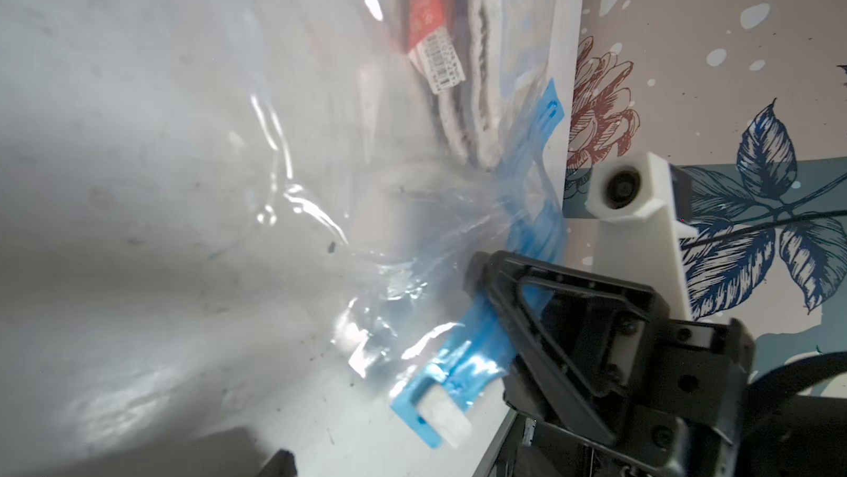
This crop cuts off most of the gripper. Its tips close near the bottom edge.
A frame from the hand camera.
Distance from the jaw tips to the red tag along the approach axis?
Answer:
Approx. 9.7cm
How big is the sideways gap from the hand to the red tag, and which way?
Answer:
0.8cm to the right
